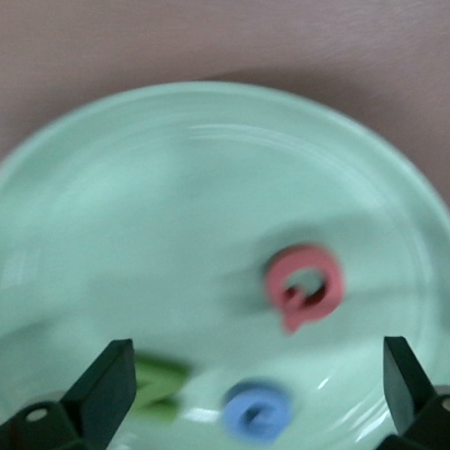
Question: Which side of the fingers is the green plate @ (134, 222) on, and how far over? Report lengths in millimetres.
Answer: Left: 51mm

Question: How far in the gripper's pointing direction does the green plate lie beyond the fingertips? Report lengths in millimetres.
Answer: 13mm

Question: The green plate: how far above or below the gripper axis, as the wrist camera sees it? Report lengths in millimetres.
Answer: Up: 46mm

